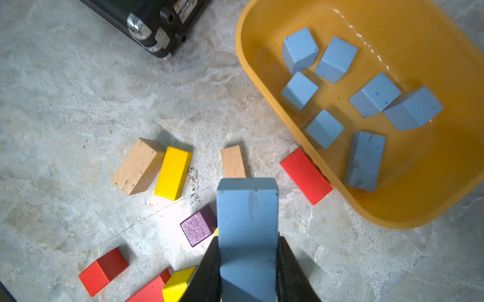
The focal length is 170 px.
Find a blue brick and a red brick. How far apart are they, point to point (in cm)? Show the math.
Blue brick: pixel (247, 222), depth ≈ 7.5 cm
Red brick: pixel (305, 177), depth ≈ 20.1 cm
Gap in the image plane ≈ 6.9 cm
Depth gap = 20.1 - 7.5 = 12.6 cm
Total distance = √(gap in the image plane² + depth gap²) = √(6.9² + 12.6²) = 14.4 cm
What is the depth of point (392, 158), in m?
0.205
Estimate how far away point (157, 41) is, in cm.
19.2
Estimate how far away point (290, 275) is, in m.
0.067
